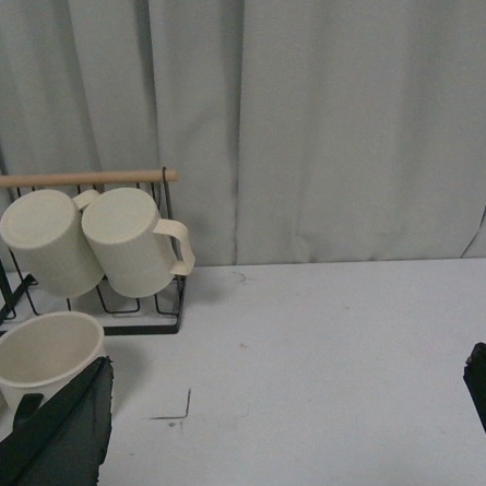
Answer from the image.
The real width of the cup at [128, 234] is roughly 8.6 cm.
